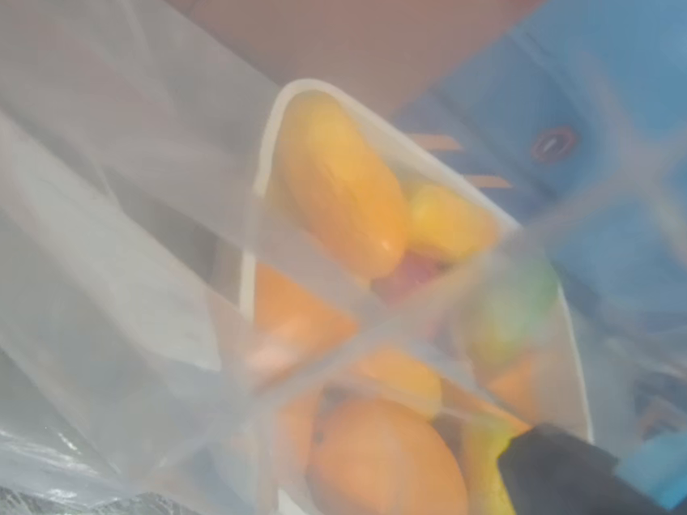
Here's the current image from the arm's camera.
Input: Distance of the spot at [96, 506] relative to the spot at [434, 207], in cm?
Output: 26.9 cm
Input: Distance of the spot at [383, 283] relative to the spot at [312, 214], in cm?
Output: 6.1 cm
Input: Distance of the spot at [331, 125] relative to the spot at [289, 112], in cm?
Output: 2.7 cm
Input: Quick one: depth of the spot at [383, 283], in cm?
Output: 34.8 cm
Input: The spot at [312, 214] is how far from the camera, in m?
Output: 0.331 m
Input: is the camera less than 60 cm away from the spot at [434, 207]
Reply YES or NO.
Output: YES
